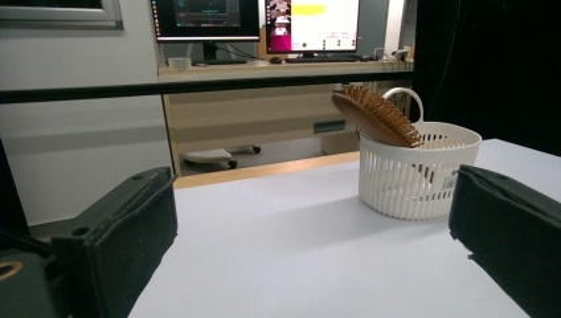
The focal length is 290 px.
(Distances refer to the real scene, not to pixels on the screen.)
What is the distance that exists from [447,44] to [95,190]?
1.85m

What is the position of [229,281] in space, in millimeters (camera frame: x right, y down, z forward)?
(-51, 121, 283)

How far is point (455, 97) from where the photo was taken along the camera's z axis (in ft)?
4.87

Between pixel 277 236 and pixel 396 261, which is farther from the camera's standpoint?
pixel 277 236

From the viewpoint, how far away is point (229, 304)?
257 millimetres

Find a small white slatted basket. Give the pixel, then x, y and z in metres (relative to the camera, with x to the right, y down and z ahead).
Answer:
(417, 179), at (0.166, 0.025, 0.349)

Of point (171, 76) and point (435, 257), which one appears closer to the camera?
point (435, 257)

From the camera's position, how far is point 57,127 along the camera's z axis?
1224 millimetres

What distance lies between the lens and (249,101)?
4.961ft

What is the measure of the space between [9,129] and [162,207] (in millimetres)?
1542

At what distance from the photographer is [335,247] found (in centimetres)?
33.0

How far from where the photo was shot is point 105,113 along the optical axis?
50.06 inches

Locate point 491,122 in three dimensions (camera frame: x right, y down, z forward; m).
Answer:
(1.085, -0.189, 1.471)

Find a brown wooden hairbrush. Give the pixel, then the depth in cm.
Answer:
[377, 118], 32.8 cm

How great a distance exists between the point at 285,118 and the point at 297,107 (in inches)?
3.54

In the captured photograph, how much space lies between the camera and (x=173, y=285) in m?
0.28

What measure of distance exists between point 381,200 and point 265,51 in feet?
5.38

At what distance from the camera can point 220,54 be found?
6.605ft

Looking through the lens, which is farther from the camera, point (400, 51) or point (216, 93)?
point (400, 51)
